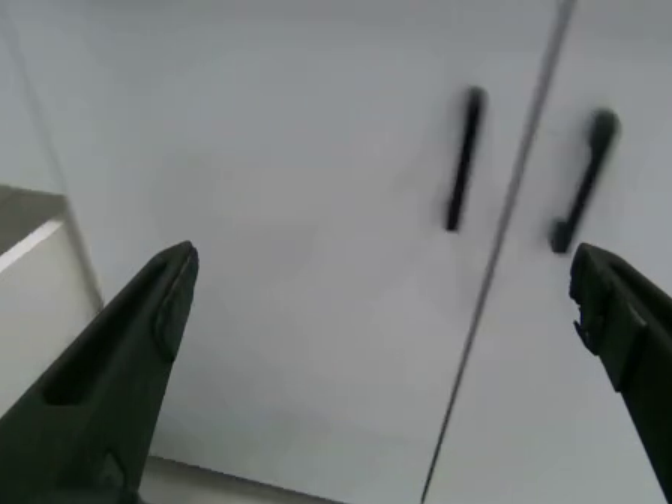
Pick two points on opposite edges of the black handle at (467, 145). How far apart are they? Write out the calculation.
Real span ≈ 10.9 cm
Endpoints: (453, 229), (477, 87)
Span in pixels = √((477 − 453)² + (229 − 87)²) = 144 px
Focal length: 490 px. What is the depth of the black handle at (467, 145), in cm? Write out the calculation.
Distance from the camera = focal length × real span ÷ span in pixels = 490 × 10.9 ÷ 144 = 37.1 cm
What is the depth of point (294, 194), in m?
0.417
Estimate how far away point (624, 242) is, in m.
0.394
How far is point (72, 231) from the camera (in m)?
0.491
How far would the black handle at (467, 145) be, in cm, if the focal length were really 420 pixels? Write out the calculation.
Distance from the camera = focal length × real span ÷ span in pixels = 420 × 10.9 ÷ 144 = 31.8 cm
